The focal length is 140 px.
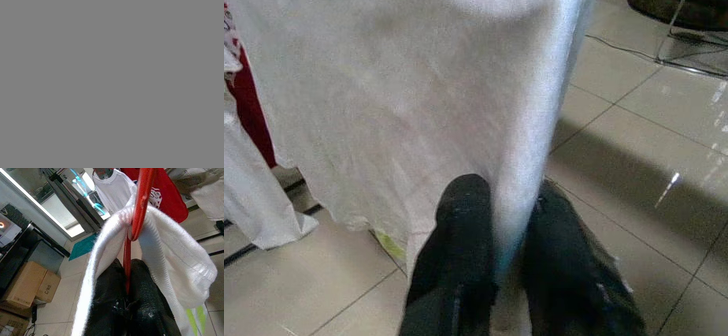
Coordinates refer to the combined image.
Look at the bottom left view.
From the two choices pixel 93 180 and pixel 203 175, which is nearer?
pixel 203 175

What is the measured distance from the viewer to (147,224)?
0.069 m

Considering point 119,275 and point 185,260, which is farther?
point 185,260

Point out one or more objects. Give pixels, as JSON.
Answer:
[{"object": "red hanger", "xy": [140, 210]}]

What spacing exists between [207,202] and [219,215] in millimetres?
77

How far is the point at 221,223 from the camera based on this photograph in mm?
961

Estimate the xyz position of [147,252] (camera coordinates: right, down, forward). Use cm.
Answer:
(2.1, 0.2, 8.3)

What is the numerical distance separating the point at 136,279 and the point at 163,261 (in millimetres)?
26

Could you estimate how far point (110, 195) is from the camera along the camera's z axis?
730 mm

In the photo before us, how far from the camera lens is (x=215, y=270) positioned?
0.111m

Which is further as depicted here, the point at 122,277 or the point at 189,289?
the point at 189,289

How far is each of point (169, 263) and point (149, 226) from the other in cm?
4.7

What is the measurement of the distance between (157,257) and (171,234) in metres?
0.017

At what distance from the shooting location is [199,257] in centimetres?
10.2

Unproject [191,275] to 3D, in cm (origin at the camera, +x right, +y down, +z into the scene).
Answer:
(6.2, 2.0, 11.0)

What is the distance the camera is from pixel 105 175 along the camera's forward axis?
0.657 metres

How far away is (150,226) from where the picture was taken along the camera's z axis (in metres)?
0.071

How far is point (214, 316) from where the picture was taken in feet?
2.497
